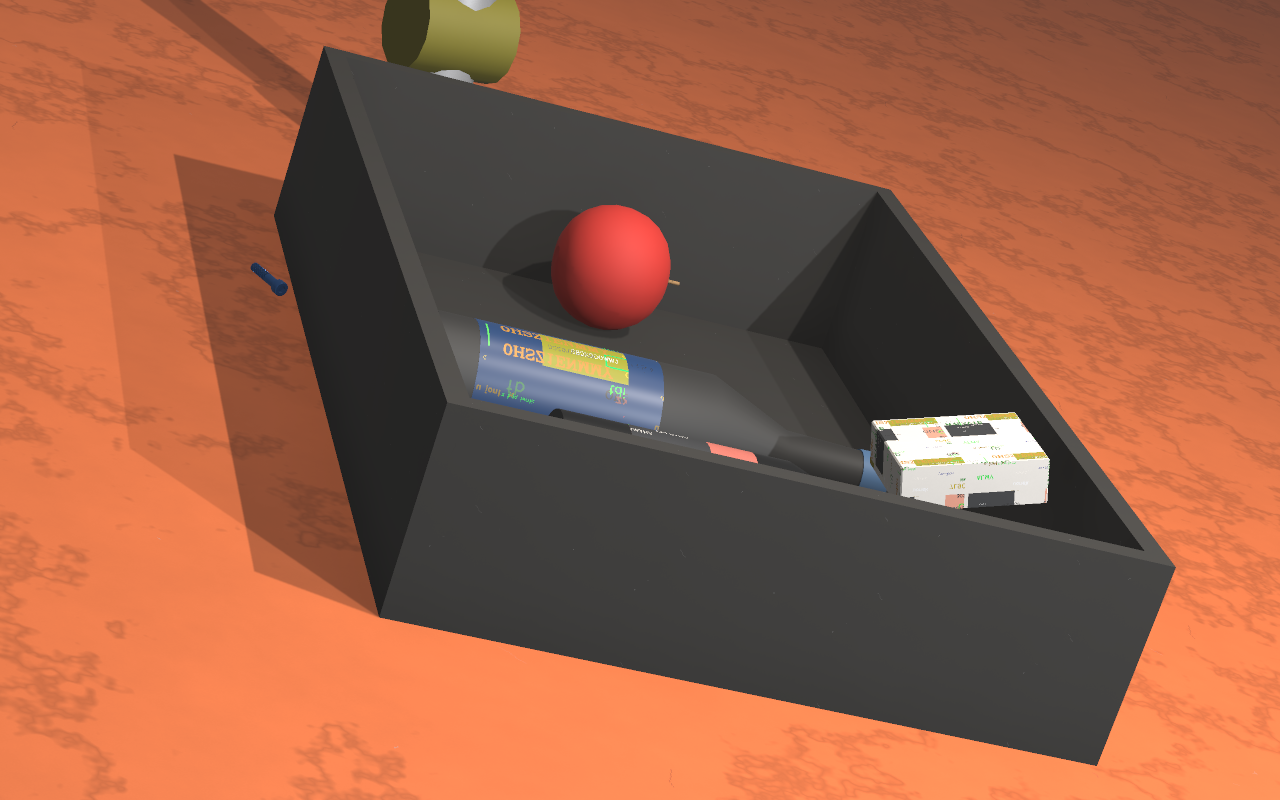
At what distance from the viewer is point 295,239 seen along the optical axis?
2192 mm

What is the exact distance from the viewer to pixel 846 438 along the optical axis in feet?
7.283

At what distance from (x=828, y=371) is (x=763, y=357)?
4.8 cm

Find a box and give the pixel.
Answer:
(960, 460)

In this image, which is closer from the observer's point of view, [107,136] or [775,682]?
[775,682]

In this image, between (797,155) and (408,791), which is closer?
(408,791)

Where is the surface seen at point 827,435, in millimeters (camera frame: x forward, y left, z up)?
(2214, -119, -23)

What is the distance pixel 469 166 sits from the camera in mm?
2284

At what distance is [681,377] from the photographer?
198.8 centimetres

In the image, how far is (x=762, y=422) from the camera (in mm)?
2005

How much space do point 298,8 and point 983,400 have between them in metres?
0.918

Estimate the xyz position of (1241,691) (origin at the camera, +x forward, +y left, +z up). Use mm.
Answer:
(2028, -350, -170)

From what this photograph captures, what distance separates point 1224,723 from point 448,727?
0.531 m

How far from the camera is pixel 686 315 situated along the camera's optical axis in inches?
92.65

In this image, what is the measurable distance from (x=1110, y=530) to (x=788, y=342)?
53.3 centimetres

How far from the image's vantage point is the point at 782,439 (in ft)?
6.602

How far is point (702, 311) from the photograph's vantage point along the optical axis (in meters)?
2.354

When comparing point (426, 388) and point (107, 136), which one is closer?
point (426, 388)
